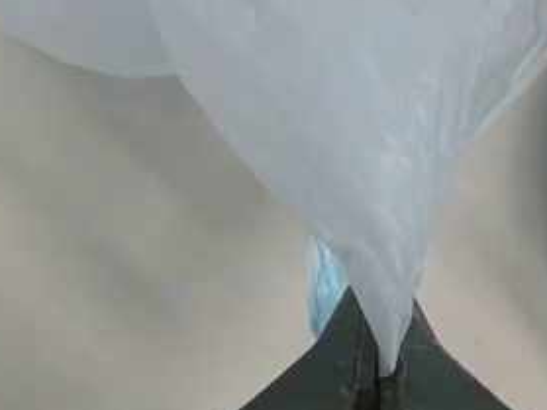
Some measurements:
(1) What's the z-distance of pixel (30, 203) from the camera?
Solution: approximately 30 centimeters
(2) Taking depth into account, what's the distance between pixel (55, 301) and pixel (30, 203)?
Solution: approximately 4 centimeters
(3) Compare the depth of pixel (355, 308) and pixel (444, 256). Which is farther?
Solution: pixel (444, 256)
